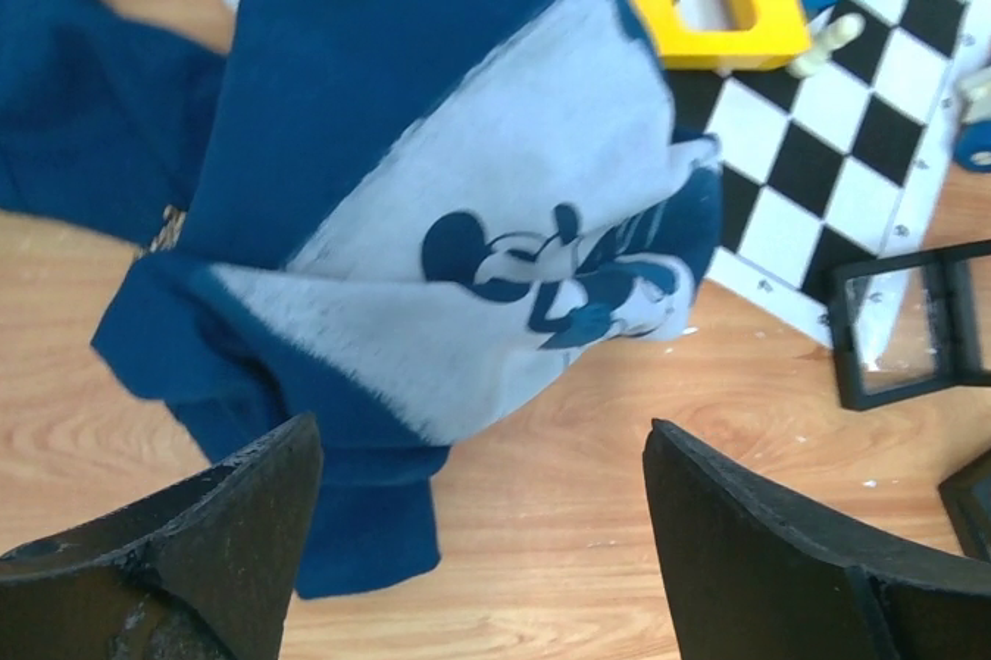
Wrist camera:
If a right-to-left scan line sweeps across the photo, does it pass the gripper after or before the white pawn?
After
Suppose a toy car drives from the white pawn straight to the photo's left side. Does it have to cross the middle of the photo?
Yes
